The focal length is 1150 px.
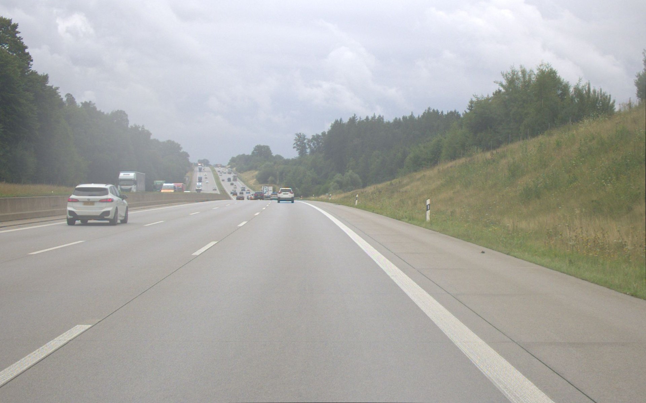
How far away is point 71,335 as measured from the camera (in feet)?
37.5

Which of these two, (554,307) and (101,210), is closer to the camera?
(554,307)

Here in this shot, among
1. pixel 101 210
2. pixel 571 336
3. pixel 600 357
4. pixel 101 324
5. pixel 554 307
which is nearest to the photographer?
pixel 600 357

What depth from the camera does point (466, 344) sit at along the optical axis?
11108 mm

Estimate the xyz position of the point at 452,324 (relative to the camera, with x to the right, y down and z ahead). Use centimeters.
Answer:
(144, 139, 1265)

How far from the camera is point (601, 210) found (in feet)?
128

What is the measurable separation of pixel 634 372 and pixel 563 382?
2.56 feet

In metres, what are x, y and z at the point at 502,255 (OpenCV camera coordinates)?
(3.93, 1.26, 24.94)

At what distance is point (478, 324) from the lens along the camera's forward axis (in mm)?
12607

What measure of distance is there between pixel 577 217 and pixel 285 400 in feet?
109

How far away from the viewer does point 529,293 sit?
16.3 m

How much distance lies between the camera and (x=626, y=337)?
38.2ft

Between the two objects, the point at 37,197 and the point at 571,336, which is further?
the point at 37,197

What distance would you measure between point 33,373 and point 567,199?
125 feet

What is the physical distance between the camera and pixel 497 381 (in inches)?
356

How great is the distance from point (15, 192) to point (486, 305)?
3500 cm

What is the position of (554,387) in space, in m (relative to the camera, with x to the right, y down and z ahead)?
(1.79, 1.45, 8.81)

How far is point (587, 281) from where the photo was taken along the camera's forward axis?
18416mm

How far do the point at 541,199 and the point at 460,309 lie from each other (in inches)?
1478

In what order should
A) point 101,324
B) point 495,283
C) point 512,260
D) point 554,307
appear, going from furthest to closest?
point 512,260 > point 495,283 > point 554,307 > point 101,324

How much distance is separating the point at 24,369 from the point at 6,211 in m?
35.7

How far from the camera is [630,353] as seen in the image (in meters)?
10.5
